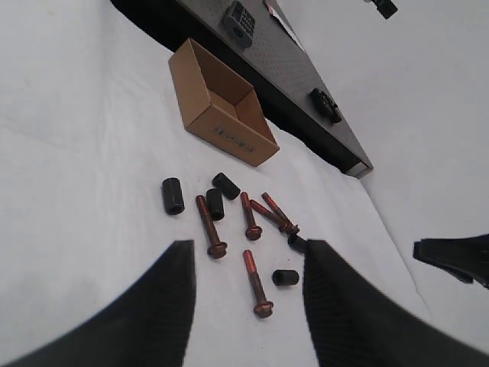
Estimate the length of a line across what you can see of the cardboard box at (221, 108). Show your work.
Physical size ≈ 19.1 cm
Opposite edges: (170, 69), (276, 151)
Size in pixels = sqrt((276 - 170)^2 + (151 - 69)^2) = 134 px
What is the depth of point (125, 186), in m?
0.330
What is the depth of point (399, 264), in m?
0.837
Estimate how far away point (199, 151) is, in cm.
46.5
